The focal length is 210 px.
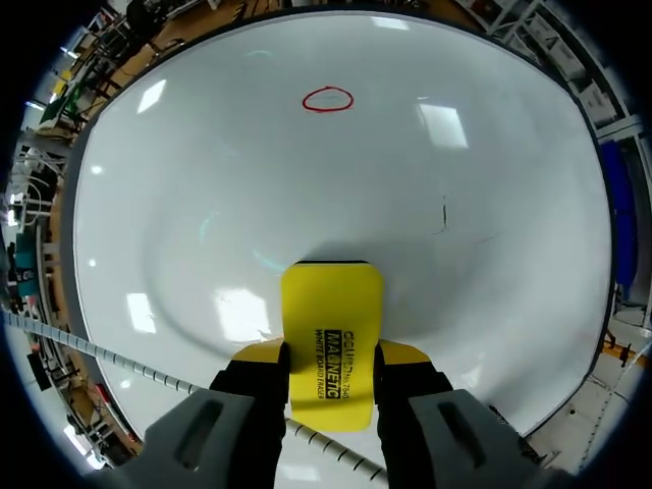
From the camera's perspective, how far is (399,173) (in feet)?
0.408

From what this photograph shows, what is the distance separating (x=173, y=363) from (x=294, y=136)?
0.683 feet

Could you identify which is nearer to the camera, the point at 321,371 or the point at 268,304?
the point at 321,371

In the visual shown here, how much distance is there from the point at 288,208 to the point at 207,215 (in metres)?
0.059

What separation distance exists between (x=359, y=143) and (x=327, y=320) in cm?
10.7

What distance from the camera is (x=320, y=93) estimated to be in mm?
124

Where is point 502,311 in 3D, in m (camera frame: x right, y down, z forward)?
(0.135, 0.049, 0.124)

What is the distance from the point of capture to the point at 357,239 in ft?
0.413

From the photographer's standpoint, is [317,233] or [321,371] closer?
[321,371]

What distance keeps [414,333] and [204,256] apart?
5.88 inches

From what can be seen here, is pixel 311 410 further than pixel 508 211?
No

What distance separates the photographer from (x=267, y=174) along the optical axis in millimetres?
126

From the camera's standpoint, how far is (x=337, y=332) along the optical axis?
9.7 centimetres

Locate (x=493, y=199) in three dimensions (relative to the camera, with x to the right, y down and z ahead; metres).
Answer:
(0.120, -0.037, 0.123)

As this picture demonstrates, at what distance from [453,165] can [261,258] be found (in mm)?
143

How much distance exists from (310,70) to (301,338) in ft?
0.604

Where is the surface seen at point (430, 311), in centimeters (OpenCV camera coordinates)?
(6.5, 4.0, 12.6)

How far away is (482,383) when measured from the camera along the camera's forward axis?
125mm

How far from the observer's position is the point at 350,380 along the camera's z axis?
9.5 cm

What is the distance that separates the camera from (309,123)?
0.125 m

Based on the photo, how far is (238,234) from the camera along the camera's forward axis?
0.417ft
